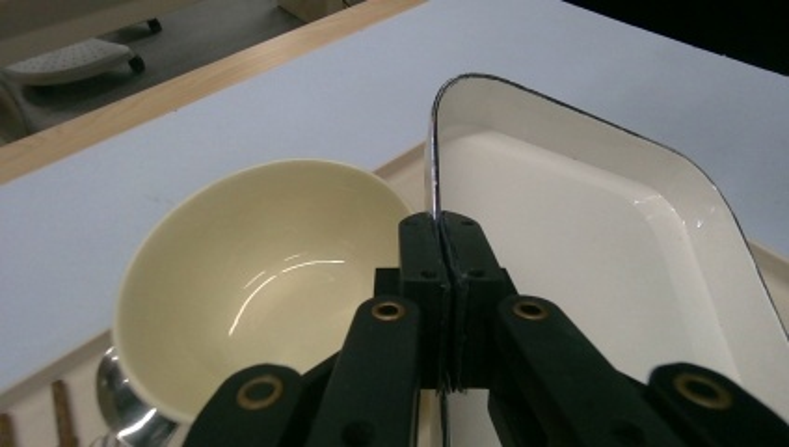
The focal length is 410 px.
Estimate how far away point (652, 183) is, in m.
0.198
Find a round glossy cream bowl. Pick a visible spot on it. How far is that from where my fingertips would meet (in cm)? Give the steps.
Where the fingertips would meet: at (429, 250), depth ~ 11.4 cm
Round glossy cream bowl: at (252, 270), depth ~ 22.5 cm
Ahead = object depth - fingertip depth = 22.5 - 11.4 = 11.1 cm
Right of the fingertips ~ -9.0 cm
Down from the fingertips ~ 1.9 cm
Straight-line distance = sqrt(ahead**2 + right**2 + down**2) = sqrt(11.1**2 + (-9.0)**2 + 1.9**2) = 14.4 cm
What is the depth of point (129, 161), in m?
0.308
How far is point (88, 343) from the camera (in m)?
0.204
